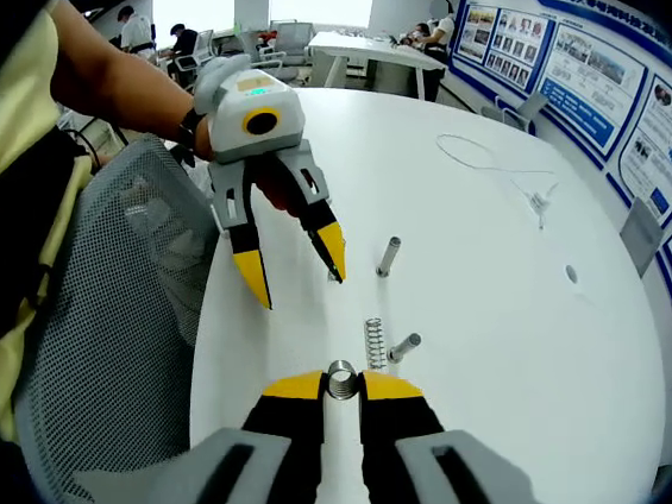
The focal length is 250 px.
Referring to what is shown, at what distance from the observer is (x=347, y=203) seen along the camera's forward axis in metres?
0.359

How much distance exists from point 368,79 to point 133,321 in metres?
3.763

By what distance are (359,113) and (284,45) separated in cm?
285.3

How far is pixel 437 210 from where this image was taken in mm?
368

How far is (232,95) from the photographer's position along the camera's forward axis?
0.136 meters

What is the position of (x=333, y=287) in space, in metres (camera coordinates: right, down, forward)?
(-0.003, 0.039, 0.277)

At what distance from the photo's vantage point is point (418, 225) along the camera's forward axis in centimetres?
34.5

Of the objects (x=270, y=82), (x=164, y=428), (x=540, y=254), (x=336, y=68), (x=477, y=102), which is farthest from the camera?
(x=477, y=102)

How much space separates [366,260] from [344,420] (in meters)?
0.183

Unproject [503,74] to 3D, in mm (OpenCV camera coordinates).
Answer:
(2045, -2217, 1982)

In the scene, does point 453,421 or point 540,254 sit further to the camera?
point 540,254

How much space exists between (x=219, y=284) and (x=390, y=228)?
23.1 cm

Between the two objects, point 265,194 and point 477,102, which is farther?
point 477,102

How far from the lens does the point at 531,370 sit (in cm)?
22.1

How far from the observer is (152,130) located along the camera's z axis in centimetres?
22.2

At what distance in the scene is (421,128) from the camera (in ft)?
1.811

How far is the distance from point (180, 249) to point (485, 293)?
39.0 centimetres

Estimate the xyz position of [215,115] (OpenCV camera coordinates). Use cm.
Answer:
(-8.4, -9.5, 14.2)

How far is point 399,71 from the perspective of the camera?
2.122 metres

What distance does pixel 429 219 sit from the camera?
35.4 centimetres

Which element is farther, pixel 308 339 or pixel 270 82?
pixel 308 339

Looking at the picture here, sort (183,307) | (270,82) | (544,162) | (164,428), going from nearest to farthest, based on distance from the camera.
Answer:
(270,82), (164,428), (183,307), (544,162)

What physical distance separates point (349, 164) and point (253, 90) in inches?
11.57
